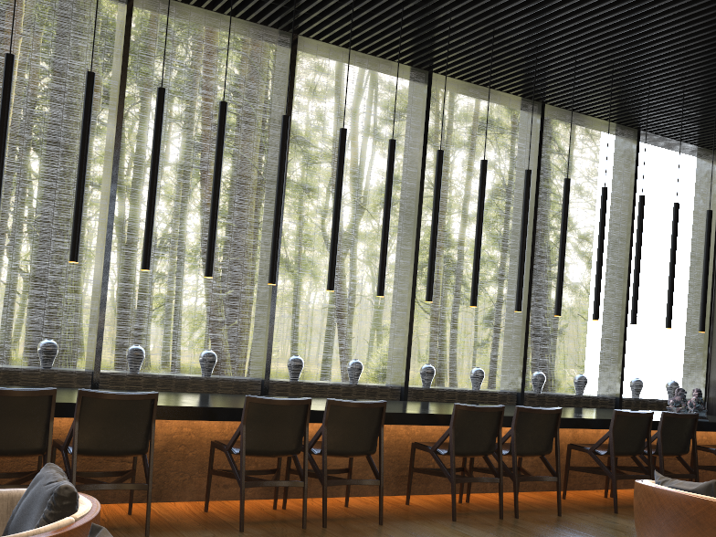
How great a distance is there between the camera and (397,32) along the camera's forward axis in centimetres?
733

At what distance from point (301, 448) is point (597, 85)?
5013 mm

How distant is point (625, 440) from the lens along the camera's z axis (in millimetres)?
6663

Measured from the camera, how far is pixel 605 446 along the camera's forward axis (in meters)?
7.04

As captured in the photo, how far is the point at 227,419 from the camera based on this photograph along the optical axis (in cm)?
536

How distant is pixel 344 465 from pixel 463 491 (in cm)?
119

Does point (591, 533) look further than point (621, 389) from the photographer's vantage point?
No

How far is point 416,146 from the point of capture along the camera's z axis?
8.21 metres

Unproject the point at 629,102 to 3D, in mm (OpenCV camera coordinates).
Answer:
(2863, -1742, 8705)

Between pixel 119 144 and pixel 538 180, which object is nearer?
pixel 119 144

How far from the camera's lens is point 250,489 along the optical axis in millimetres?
5779

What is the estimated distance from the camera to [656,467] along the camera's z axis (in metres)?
7.36

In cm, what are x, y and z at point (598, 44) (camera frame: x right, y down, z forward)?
(209, -194, 719)

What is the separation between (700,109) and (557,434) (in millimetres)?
4442

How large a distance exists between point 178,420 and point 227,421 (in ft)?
1.20

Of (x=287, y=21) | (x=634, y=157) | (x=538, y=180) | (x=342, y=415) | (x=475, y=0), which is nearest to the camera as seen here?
(x=342, y=415)

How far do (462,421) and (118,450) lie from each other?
246 centimetres

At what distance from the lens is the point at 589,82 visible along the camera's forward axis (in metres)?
8.24

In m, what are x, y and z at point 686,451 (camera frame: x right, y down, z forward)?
(2.87, 1.60, 7.07)

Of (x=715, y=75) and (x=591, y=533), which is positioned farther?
(x=715, y=75)

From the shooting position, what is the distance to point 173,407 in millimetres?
5174

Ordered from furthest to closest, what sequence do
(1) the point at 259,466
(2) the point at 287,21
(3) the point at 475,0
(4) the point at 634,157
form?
(4) the point at 634,157, (2) the point at 287,21, (3) the point at 475,0, (1) the point at 259,466

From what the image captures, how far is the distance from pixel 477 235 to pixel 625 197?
346cm
